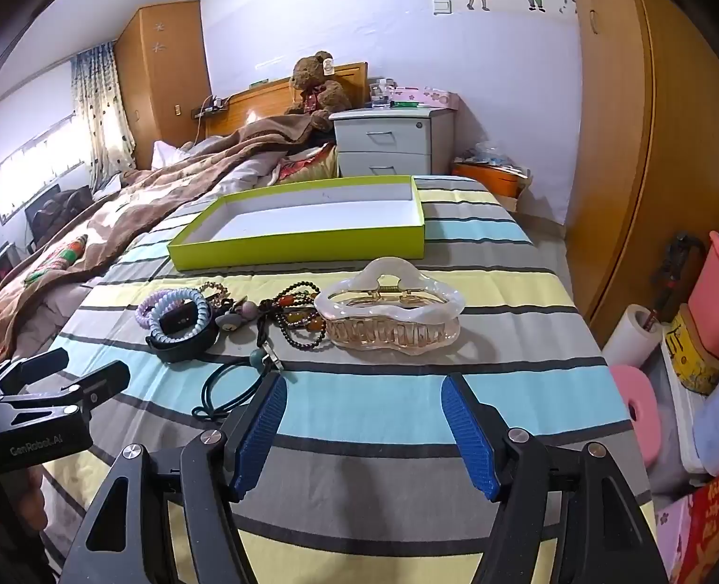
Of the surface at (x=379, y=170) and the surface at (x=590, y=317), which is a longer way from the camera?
The surface at (x=379, y=170)
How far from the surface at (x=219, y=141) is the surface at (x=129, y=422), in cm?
150.9 centimetres
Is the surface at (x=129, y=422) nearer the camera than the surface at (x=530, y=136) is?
Yes
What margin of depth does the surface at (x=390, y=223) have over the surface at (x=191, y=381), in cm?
14.6 centimetres
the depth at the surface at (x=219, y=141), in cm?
123.1 centimetres
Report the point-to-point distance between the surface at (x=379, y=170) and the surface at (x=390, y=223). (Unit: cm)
85.4 centimetres
